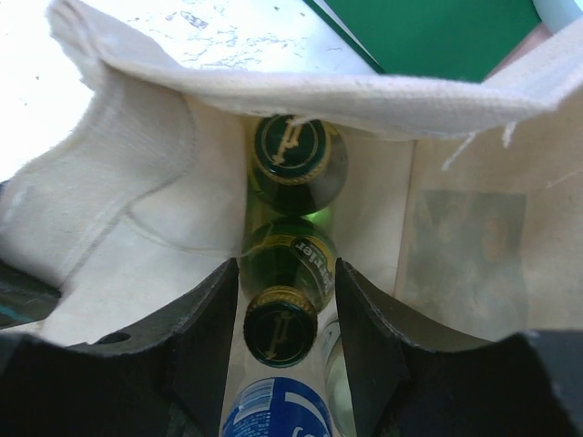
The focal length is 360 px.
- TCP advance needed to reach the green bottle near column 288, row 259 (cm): 2.0
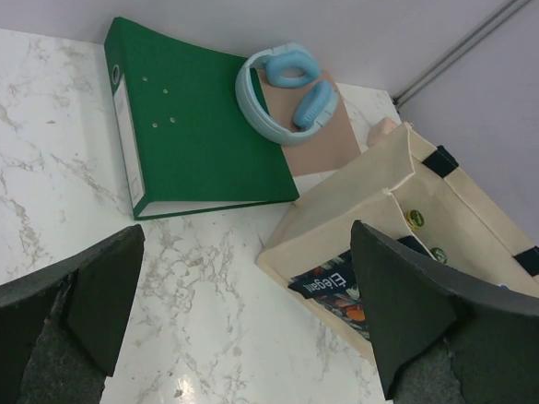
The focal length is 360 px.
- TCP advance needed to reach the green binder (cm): 29.4
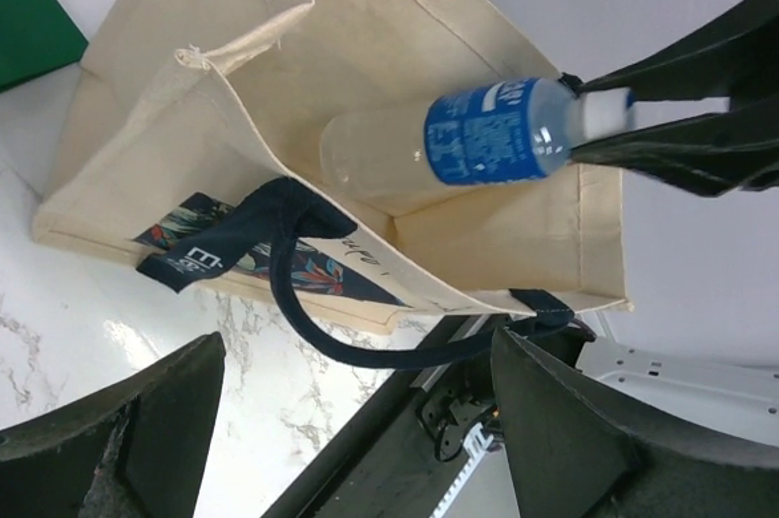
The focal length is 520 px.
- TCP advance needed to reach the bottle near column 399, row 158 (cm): 20.5
